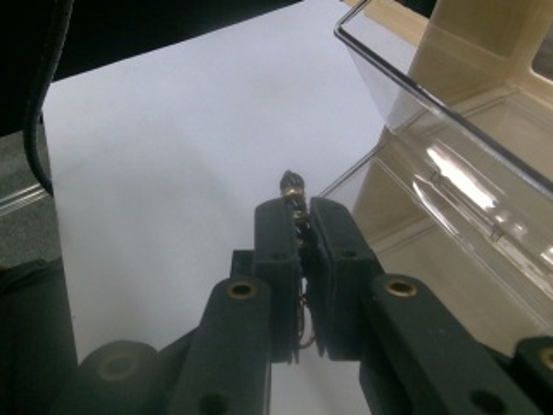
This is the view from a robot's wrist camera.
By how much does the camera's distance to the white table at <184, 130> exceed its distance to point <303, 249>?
Taking point <303, 249> as the reference, the white table at <184, 130> is farther away by 14.0 inches.
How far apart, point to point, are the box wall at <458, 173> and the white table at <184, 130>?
The direct distance between the box wall at <458, 173> and the white table at <184, 130> works out to 13.2 inches.
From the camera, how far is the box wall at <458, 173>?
Looking through the camera, the box wall at <458, 173> is about 7.7 inches away.
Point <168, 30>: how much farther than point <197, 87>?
The front-to-back separation from point <197, 87> back to point <168, 30> is 22.4 inches.
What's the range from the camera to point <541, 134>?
In this image, the depth of point <541, 134> is roughly 8.5 inches.
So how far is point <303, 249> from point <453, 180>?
Point <453, 180> lies at a distance from point <303, 249> of about 5.4 inches.
